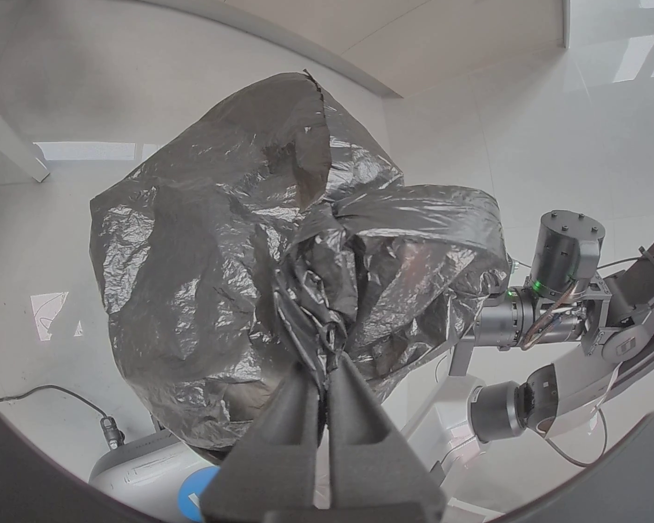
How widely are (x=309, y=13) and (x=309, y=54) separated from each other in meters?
0.24

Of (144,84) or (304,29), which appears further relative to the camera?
(304,29)

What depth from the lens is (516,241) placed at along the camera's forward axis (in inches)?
27.00

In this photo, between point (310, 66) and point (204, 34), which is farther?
point (310, 66)

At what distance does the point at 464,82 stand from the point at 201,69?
0.88 metres

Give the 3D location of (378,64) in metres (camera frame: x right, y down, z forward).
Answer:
(0.179, -0.646, 0.632)

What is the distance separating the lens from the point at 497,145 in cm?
66.1

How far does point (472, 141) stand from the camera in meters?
0.72

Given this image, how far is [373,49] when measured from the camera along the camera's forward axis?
0.55 m

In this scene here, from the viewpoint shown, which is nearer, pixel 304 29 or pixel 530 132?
pixel 304 29

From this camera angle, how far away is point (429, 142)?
2.742 feet

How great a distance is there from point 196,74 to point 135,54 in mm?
151

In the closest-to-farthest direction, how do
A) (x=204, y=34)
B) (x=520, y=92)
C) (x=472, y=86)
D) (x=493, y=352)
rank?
(x=204, y=34), (x=520, y=92), (x=472, y=86), (x=493, y=352)

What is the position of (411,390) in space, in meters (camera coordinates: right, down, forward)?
(0.410, 0.636, 1.088)

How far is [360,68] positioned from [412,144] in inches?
14.79

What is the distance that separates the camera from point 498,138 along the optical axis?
2.132 ft

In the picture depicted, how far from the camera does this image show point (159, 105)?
1.208 ft

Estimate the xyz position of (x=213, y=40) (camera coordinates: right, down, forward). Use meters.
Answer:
(-0.291, -0.554, 0.417)

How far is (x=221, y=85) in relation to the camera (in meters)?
0.46

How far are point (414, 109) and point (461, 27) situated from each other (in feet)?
1.38

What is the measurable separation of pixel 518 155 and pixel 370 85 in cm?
64.8

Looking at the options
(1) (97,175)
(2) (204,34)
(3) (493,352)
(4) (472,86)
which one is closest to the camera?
(1) (97,175)

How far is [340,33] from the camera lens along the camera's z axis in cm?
47.9
